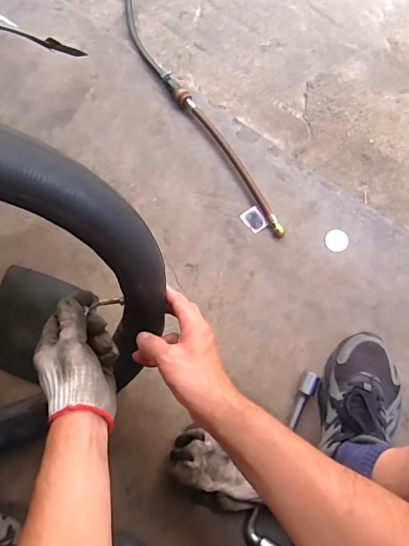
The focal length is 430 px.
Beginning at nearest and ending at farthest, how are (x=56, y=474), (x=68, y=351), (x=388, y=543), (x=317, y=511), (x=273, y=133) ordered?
1. (x=388, y=543)
2. (x=317, y=511)
3. (x=56, y=474)
4. (x=68, y=351)
5. (x=273, y=133)

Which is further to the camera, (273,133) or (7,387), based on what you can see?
(273,133)

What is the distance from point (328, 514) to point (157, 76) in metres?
0.771

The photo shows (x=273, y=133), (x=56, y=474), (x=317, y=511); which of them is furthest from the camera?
(x=273, y=133)

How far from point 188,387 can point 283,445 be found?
96mm

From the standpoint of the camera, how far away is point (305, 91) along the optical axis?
2.741ft

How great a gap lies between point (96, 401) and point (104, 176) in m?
0.465

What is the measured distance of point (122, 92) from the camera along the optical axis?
82.2 centimetres

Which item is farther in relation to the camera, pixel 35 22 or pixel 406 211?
pixel 35 22

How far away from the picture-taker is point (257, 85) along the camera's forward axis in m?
0.835

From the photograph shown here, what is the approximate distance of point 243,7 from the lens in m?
0.919

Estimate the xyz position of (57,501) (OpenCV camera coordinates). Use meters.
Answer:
(-0.116, 0.180, 0.369)

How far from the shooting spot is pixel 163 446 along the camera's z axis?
657 mm

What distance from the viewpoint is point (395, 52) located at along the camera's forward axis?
91.5 centimetres

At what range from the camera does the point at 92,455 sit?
16.19 inches

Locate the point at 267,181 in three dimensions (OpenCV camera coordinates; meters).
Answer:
(0.110, -0.160, 0.736)

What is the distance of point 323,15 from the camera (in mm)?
929

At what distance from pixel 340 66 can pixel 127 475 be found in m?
0.850

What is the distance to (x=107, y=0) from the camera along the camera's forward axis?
36.14 inches

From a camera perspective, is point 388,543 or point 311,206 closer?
point 388,543

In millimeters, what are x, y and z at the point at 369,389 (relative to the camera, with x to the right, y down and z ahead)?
(222, 154, 580)

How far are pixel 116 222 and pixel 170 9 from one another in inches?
29.55

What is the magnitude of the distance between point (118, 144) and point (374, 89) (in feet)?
1.771
